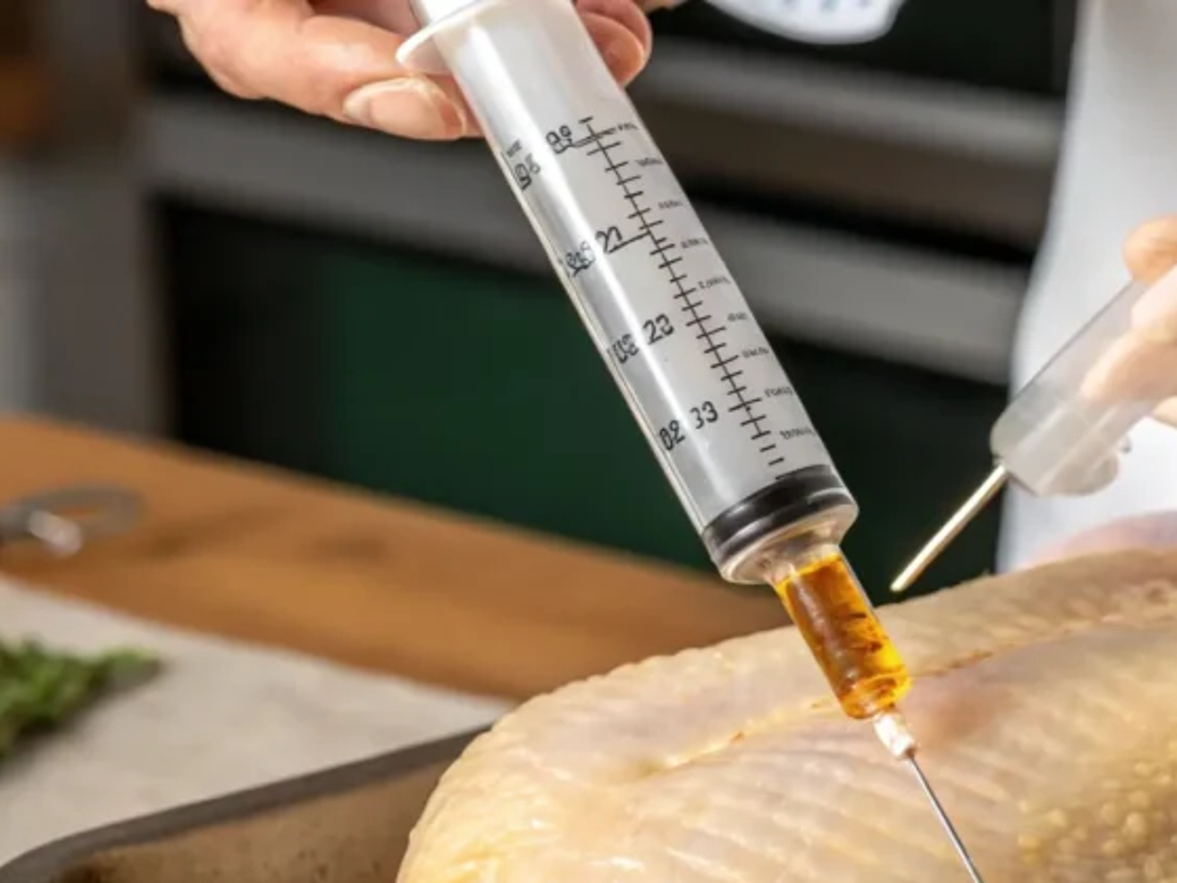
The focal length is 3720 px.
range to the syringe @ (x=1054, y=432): 82.3cm.
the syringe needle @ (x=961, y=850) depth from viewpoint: 74.3cm.
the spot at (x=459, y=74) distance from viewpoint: 77.3cm.
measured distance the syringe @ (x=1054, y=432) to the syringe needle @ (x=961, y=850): 12.0cm.
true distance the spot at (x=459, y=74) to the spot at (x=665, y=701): 13.9cm.
